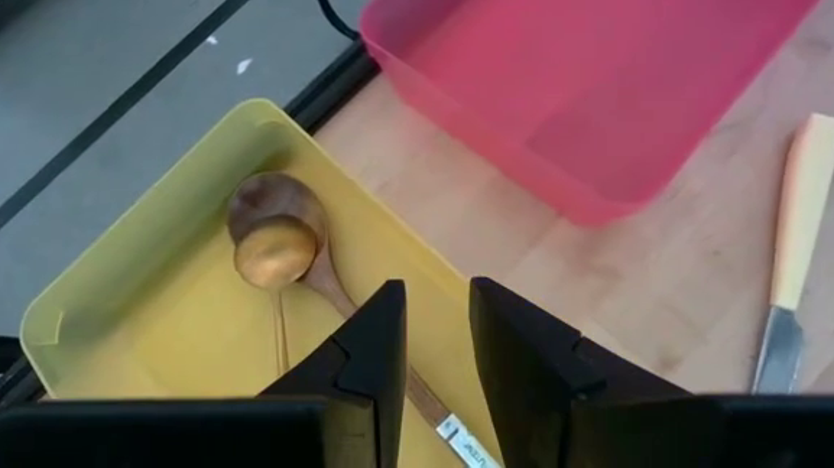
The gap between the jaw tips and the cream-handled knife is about 26 cm.
